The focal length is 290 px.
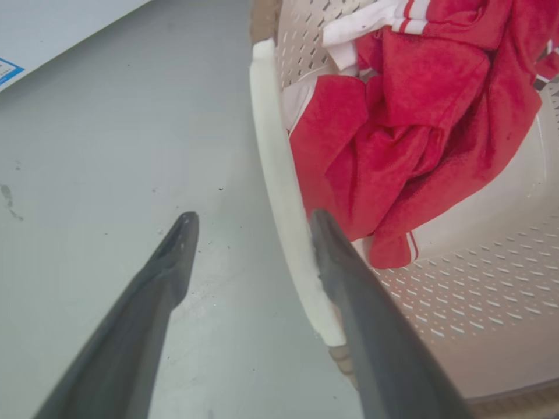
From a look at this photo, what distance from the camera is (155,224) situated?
0.929ft

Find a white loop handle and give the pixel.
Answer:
[275, 145]

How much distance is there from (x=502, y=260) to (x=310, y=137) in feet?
0.65

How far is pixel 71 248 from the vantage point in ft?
0.93

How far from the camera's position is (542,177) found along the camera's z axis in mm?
272

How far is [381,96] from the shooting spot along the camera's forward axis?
222 millimetres

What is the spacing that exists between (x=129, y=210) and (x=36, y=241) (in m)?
0.11

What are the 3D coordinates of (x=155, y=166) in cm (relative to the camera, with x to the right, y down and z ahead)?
(-12.4, -4.4, 27.6)

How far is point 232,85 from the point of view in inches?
10.61

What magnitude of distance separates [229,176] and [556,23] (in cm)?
26.1

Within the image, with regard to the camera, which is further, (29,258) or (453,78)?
(29,258)

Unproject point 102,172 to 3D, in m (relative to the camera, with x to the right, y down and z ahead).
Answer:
(-0.179, -0.037, 0.275)

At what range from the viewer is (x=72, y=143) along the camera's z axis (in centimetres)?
27.1

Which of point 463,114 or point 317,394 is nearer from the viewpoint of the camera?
point 463,114

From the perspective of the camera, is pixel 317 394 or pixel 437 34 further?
pixel 317 394

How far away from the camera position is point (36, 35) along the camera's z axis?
0.19m

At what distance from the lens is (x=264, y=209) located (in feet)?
0.93

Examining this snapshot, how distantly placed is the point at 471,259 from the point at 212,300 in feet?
0.82
